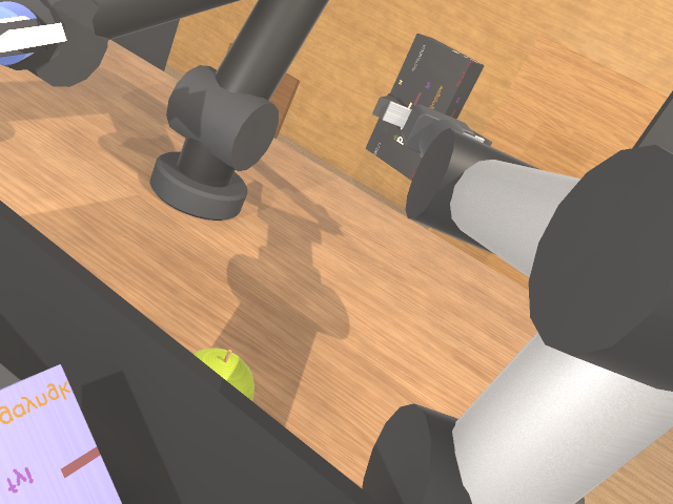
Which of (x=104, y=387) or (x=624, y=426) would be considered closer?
(x=624, y=426)

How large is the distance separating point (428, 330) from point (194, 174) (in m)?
0.340

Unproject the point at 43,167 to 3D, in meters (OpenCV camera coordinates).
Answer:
(-0.325, -0.094, 0.635)

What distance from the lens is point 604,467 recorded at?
24.2 cm

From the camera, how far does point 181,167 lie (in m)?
0.691

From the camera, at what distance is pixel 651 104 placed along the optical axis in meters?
1.913

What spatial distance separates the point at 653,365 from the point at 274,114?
561mm

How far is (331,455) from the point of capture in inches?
17.76

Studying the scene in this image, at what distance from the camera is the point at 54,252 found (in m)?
0.322

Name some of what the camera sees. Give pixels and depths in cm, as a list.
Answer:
- box [429,86]: 69.4 cm

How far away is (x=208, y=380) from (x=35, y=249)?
0.130 meters

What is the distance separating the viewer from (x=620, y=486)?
200.5cm

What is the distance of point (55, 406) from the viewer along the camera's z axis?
0.266 metres

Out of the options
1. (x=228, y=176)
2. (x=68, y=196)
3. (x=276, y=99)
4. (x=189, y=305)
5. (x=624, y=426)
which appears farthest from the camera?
(x=276, y=99)

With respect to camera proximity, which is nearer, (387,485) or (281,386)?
(387,485)

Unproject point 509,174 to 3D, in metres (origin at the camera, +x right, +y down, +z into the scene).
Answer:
(0.115, -0.051, 0.379)

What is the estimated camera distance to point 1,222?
1.085 feet

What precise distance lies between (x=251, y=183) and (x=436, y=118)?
338 mm
